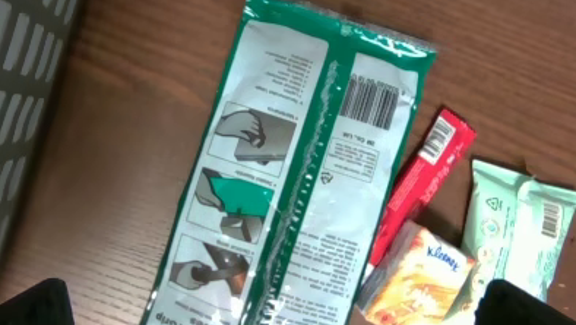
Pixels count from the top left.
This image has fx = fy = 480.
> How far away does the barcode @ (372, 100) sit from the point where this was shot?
328 millimeters
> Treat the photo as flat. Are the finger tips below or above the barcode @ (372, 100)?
Below
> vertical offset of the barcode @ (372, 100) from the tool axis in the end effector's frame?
Down: 50 millimeters
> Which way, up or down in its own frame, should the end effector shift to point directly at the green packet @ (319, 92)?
Down
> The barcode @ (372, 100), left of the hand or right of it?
Right
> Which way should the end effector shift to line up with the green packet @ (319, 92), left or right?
Right
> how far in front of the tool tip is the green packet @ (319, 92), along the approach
235 millimeters
